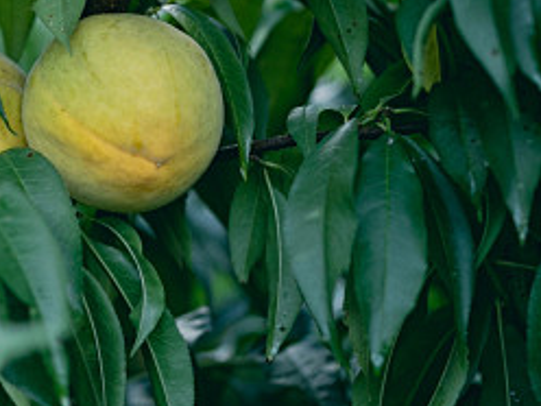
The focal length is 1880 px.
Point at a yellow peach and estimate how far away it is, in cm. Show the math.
Position in the image: (125, 112)
Endpoints: (44, 53), (203, 169)
Apparent size = √((203 - 44)² + (169 - 53)²) = 197 px
Real size ≈ 7.6 cm
Distance = focal length · real size / apparent size = 1880 · 7.6 / 197 = 72.5 cm
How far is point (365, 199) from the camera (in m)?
0.71
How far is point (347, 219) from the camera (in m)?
0.70
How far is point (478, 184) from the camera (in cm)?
69.7
